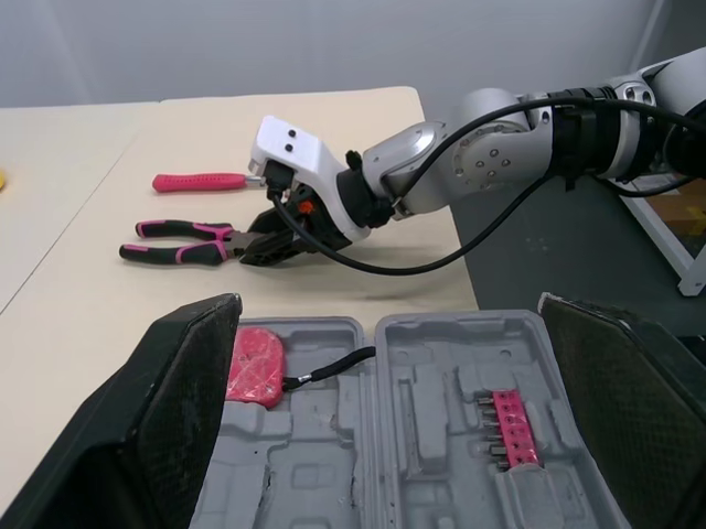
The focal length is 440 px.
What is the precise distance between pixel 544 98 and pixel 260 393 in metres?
0.25

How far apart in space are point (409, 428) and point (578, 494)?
0.314ft

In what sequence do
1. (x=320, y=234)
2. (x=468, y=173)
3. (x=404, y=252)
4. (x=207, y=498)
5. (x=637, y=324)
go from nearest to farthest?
(x=637, y=324), (x=207, y=498), (x=468, y=173), (x=320, y=234), (x=404, y=252)

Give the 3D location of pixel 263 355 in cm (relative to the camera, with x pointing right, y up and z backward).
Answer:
(-6.2, -6.1, -29.1)

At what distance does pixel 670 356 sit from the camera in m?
0.07

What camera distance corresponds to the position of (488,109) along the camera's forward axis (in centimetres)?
26.9

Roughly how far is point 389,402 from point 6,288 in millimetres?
371

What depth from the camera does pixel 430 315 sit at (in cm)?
30.9

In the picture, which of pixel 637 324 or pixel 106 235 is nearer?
pixel 637 324

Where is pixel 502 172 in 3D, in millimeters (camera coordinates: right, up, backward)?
(97, 61, -285)

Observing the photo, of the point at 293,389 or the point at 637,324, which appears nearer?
the point at 637,324

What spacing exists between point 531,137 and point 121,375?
269 mm

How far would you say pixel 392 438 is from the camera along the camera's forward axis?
245mm

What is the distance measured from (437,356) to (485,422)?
56 millimetres

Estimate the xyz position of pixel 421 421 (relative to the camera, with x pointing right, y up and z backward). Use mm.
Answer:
(39, -93, -256)

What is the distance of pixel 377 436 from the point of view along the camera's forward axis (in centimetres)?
24.9

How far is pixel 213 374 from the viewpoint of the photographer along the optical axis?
0.264 ft

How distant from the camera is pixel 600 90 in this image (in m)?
0.27

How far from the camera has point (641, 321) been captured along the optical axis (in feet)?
0.24

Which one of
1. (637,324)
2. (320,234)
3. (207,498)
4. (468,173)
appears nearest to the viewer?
(637,324)

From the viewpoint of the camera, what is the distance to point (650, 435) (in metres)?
0.07

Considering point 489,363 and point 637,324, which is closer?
point 637,324

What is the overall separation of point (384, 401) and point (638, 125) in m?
0.23
